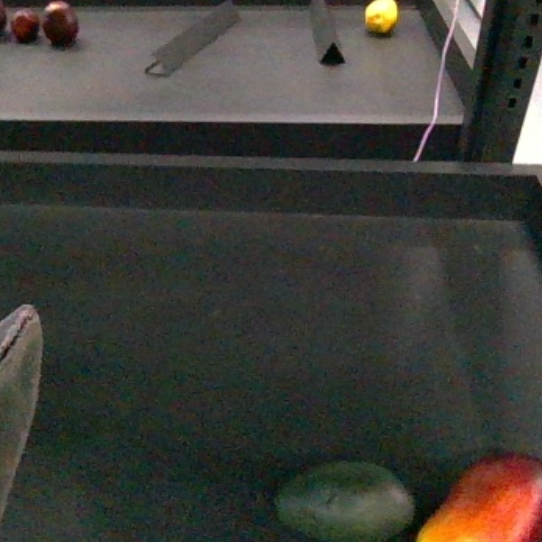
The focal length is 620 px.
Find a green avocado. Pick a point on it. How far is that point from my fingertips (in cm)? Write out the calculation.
Where the fingertips would meet: at (294, 332), depth ≈ 10.0 cm
Green avocado: at (350, 505), depth ≈ 44.3 cm
Ahead = object depth − fingertip depth = 44.3 − 10.0 = 34.3 cm
Right of the fingertips ≈ 6.7 cm
Down from the fingertips ≈ 20.1 cm
Straight-line distance = √(ahead² + right² + down²) = √(34.3² + 6.7² + 20.1²) = 40.3 cm
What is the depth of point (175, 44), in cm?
126.7
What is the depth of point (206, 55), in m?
1.274
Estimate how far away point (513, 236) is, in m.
0.776
